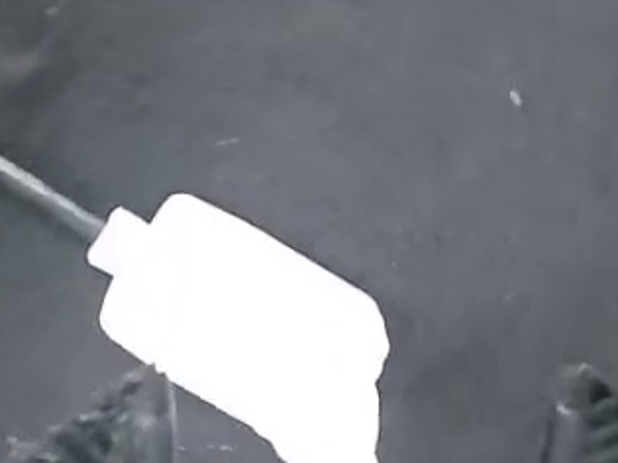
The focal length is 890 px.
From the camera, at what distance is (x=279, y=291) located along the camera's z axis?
176 millimetres

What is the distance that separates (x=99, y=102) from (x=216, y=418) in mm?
70

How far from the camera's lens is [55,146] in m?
0.17

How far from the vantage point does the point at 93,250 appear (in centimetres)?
17.3

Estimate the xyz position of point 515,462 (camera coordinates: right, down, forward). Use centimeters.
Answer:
(4.5, 5.0, 19.6)

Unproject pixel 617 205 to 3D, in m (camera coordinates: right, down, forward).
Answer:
(0.060, -0.005, 0.180)

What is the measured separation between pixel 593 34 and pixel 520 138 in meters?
0.02

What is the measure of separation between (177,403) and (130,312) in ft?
0.08

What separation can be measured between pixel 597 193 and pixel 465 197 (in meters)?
0.03

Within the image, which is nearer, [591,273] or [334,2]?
[334,2]

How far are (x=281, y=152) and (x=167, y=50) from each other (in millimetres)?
28

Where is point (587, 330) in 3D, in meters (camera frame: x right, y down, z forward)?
(0.057, 0.021, 0.188)

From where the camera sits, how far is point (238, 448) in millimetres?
189

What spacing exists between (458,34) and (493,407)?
0.257 feet

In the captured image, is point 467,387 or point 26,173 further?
point 467,387

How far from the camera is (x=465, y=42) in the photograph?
6.57 inches

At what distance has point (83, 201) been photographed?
17.0 cm

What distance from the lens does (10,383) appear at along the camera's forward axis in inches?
7.09

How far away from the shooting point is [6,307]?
17.5 centimetres

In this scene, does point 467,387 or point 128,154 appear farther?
point 467,387

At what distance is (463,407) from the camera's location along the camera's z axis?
0.19 meters
